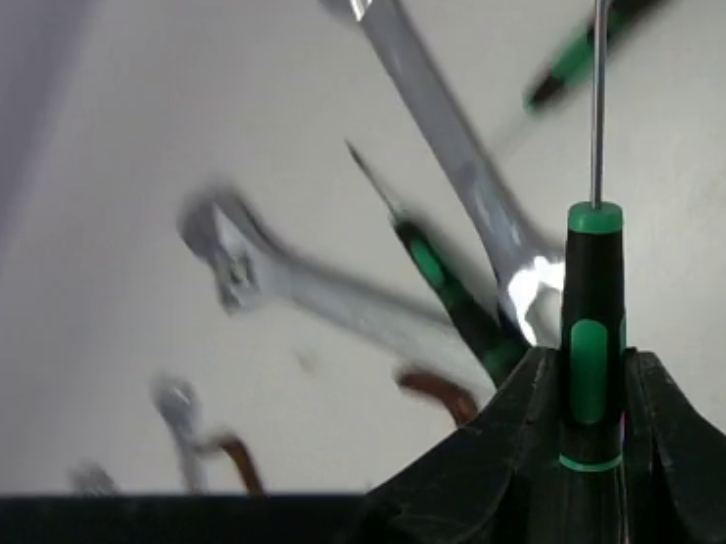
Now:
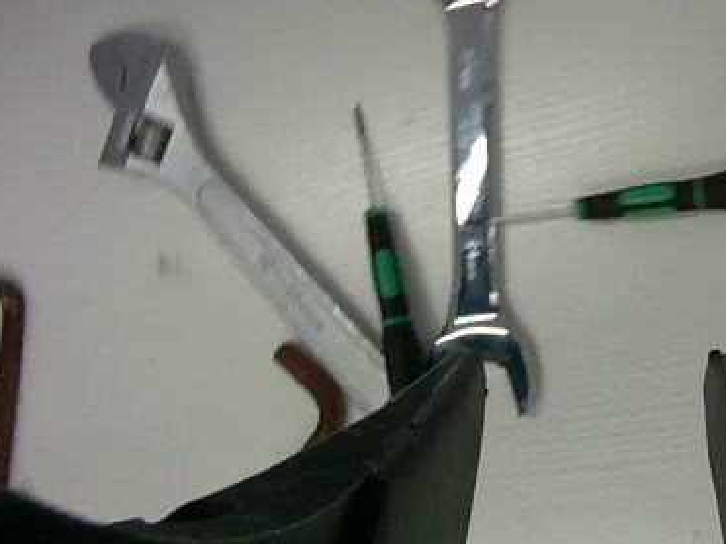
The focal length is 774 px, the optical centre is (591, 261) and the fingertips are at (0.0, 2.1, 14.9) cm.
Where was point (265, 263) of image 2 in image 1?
[355, 314]
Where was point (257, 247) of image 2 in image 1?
[344, 306]
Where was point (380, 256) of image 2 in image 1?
[415, 250]
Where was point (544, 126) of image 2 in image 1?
[475, 57]
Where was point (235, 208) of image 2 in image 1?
[316, 285]
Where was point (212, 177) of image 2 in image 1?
[290, 271]
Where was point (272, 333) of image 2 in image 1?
[389, 367]
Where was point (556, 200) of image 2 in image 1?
[514, 110]
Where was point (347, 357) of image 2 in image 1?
[440, 351]
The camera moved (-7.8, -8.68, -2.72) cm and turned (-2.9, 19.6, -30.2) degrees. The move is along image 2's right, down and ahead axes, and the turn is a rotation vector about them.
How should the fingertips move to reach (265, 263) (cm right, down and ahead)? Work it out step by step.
Match in image 1: (355, 314)
Lens distortion: small
With the camera's turn undone = (355, 314) rotated by (2.9, -19.6, 30.2) degrees = (48, 55)
Disparity in x = 48 − 265 = -217 px
Pixels from centre = 48 − 591 = -543 px
Depth = (focal length × move right − pixels from centre × move ahead) ÷ disparity = (774 × (-7.8) − (-543) × (-2.72)) ÷ (-217) = (-6037.2 − 1476.96) ÷ (-217) = -7514.16 ÷ (-217) = 34.6 cm
Right of the camera ≈ -14.8 cm
Down from the camera ≈ 0.1 cm
Offset = (right, down, depth) − fingertips = (-14.8, 0.1, 34.6) − (0.0, 2.1, 14.9) = (-14.8, -2.0, 19.7) cm
Between the fingers? no
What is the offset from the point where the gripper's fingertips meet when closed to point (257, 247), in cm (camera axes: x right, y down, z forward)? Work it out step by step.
Match in image 1: (344, 306)
Lens distortion: small
With the camera's turn undone = (344, 306) rotated by (2.9, -19.6, 30.2) degrees = (39, 39)
Disparity in x = 39 − 257 = -218 px
Pixels from centre = 39 − 591 = -552 px
Depth = (focal length × move right − pixels from centre × move ahead) ÷ disparity = (774 × (-7.8) − (-552) × (-2.72)) ÷ (-218) = (-6037.2 − 1501.44) ÷ (-218) = -7538.64 ÷ (-218) = 34.6 cm
Right of the camera ≈ -15.1 cm
Down from the camera ≈ -0.6 cm
Offset = (right, down, depth) − fingertips = (-15.1, -0.6, 34.6) − (0.0, 2.1, 14.9) = (-15.1, -2.7, 19.7) cm
Between the fingers? no
